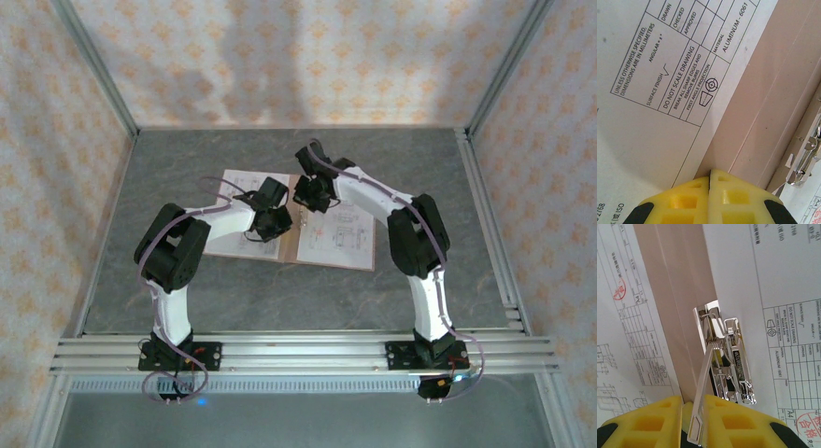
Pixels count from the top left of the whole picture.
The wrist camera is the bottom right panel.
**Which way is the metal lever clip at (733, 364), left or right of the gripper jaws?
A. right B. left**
A

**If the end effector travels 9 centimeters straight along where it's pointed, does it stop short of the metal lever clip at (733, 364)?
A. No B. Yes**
A

